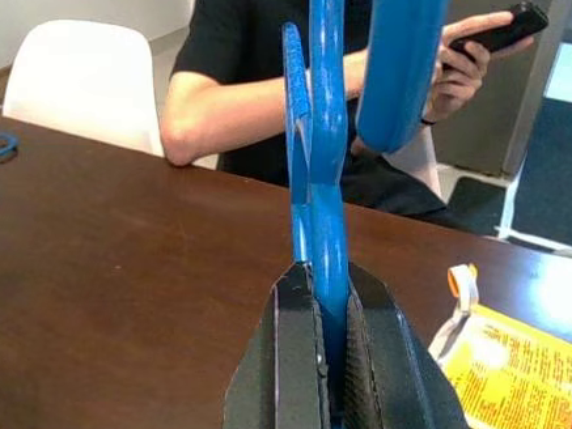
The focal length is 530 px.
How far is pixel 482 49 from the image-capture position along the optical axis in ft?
1.998

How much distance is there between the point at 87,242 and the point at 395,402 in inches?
19.12

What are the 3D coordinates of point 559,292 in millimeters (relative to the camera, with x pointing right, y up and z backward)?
(230, -65, -446)

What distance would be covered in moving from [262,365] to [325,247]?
25 millimetres

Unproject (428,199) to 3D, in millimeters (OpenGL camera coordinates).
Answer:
(239, 26, -888)

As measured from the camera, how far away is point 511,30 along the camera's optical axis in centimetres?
60.0

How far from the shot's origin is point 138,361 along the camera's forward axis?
38.9 centimetres

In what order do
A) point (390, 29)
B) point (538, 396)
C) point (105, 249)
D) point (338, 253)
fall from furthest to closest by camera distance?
point (105, 249) → point (538, 396) → point (338, 253) → point (390, 29)

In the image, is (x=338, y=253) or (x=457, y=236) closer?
(x=338, y=253)

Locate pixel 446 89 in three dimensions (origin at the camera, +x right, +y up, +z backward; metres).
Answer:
(0.202, 0.157, -0.662)

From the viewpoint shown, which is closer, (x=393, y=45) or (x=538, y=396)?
(x=393, y=45)

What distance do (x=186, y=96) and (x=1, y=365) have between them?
374mm

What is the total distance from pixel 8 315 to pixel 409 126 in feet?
1.437

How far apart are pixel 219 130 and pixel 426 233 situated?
267 mm

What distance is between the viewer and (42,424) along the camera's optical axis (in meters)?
0.344

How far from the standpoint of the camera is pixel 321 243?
0.095m

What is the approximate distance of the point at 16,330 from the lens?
0.414m

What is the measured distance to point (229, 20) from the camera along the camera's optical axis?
2.322 feet

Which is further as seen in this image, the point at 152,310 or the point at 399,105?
the point at 152,310

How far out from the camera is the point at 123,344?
402 millimetres

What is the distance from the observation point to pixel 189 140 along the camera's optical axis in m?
0.622

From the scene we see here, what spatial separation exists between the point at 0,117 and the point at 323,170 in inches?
31.60

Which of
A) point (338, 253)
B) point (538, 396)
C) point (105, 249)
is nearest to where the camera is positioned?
point (338, 253)
